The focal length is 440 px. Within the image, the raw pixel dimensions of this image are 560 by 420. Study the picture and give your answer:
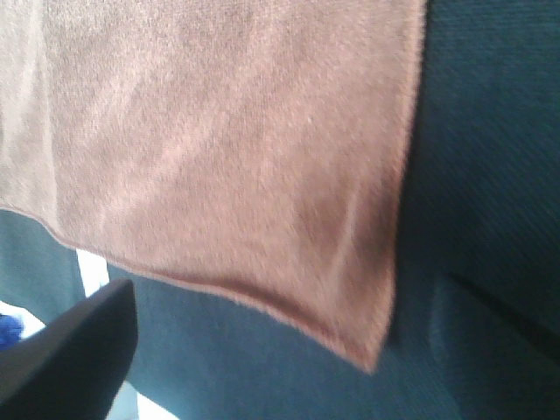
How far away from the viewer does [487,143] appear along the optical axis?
0.117 meters

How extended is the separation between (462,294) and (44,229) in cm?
27.0

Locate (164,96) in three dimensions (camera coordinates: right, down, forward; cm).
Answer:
(-4.9, -4.2, 18.5)

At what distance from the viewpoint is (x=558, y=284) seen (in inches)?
4.47

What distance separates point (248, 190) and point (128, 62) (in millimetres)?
83

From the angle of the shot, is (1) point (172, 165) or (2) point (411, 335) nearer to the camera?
(2) point (411, 335)

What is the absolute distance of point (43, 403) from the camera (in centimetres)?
7.5

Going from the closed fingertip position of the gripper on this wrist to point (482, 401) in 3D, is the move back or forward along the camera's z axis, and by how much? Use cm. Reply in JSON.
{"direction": "back", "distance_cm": 2.5}

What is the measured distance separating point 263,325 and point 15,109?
0.686 feet

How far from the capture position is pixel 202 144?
17.8 centimetres

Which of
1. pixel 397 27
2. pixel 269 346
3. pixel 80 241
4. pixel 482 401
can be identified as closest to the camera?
pixel 482 401

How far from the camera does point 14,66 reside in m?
0.259

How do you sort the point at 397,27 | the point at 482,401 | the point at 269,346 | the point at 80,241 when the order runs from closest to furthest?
the point at 482,401 → the point at 397,27 → the point at 269,346 → the point at 80,241

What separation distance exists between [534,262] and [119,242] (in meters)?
0.192

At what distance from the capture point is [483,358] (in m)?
0.094

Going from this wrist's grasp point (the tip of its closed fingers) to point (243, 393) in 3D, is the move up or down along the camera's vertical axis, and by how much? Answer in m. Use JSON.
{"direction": "down", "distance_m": 0.059}

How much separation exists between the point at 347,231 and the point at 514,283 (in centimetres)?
5.0

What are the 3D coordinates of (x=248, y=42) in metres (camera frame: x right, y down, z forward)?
(-0.011, -0.053, 0.154)

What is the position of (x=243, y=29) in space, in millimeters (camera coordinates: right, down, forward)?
(-13, -58, 154)

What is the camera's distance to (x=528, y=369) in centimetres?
7.8

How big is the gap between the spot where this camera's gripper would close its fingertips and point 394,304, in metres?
0.044

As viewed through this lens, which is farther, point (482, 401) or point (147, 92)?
point (147, 92)

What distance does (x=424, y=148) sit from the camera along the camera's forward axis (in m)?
0.127

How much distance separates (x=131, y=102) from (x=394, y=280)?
0.138 meters

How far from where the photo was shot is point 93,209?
0.241 m

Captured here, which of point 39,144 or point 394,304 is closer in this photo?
point 394,304

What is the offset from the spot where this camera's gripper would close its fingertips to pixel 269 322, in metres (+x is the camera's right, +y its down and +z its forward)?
(-0.005, 0.021, 0.060)
